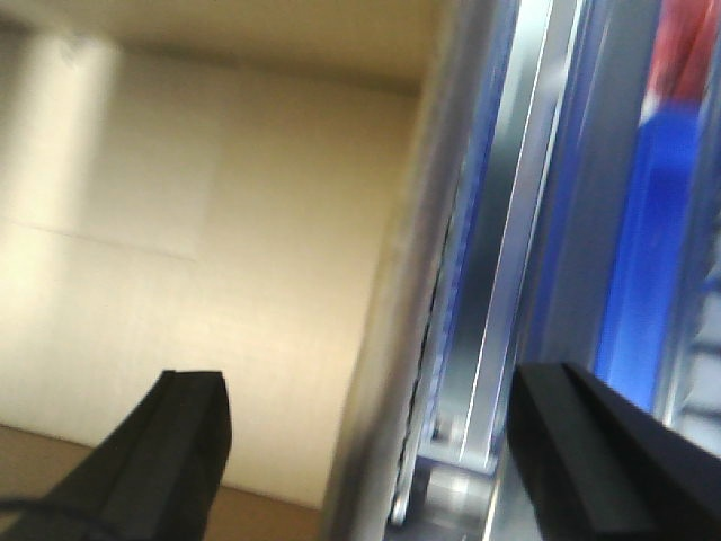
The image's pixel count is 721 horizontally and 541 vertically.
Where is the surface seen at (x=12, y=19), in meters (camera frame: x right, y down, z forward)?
(-0.222, -0.147, 0.356)

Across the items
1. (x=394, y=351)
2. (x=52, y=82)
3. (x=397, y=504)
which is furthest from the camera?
(x=52, y=82)

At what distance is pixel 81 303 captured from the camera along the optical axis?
1.123 ft

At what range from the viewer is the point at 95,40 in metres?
0.358

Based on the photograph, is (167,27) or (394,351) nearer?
(394,351)

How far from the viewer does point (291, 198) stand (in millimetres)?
330

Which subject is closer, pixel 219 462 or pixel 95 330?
pixel 219 462

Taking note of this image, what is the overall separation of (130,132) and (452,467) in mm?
276

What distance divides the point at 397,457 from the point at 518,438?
2.6cm

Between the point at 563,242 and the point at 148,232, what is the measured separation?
243 mm

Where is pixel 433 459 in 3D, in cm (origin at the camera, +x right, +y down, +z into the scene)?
(3.9, 11.1, 29.7)

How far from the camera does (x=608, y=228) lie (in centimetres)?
29.9

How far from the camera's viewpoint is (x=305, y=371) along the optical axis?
0.314 meters

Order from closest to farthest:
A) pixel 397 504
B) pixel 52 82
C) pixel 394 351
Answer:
pixel 394 351 < pixel 397 504 < pixel 52 82

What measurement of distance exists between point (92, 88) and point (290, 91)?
0.130 m

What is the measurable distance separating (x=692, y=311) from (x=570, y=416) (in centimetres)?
28.0

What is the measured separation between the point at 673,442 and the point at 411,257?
0.047 metres

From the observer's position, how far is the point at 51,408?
33.4 centimetres

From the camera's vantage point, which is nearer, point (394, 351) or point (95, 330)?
point (394, 351)

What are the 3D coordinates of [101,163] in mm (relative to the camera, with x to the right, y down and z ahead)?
(-162, -55, 351)

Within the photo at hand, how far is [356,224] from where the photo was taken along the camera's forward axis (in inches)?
12.63

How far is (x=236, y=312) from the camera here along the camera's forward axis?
0.325m

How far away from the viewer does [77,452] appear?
320 mm
